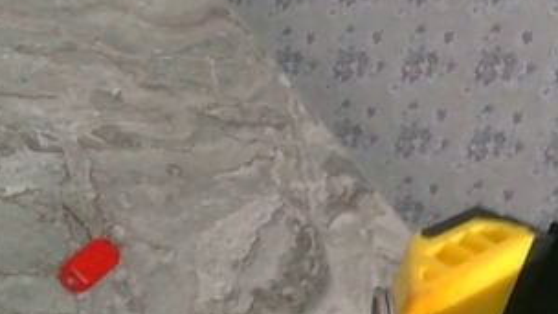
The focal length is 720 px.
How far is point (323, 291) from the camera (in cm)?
60.8
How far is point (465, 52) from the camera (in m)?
0.79
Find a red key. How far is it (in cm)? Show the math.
Pixel: (87, 267)
Edges: (64, 287), (112, 244)
Span in the image = √((112 − 64)² + (287 − 244)²) = 64 px
Actual span ≈ 4.2 cm
Distance from the camera = focal length × actual span ÷ span in the image = 720 × 4.2 ÷ 64 = 47.2 cm
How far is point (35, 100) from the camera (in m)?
0.52
